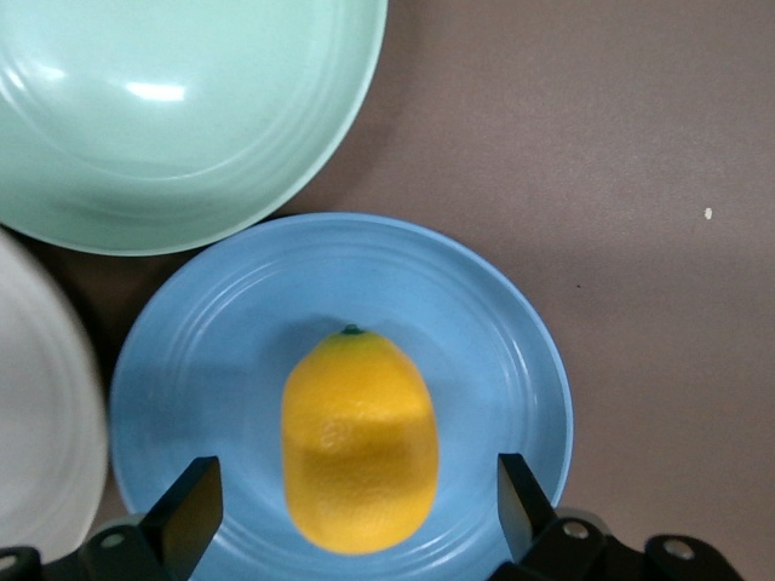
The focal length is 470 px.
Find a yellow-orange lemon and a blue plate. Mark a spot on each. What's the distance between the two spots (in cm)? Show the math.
Yellow-orange lemon: pixel (360, 442), depth ≈ 16.1 cm
Blue plate: pixel (484, 327), depth ≈ 20.4 cm
Difference in the image plane ≈ 6.3 cm
Depth difference = 20.4 - 16.1 = 4.3 cm
Straight-line distance = √(difference in the image plane² + depth difference²) = √(6.3² + 4.3²) = 7.6 cm
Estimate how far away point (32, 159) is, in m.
0.186
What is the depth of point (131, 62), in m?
0.188
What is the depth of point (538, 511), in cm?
11.5
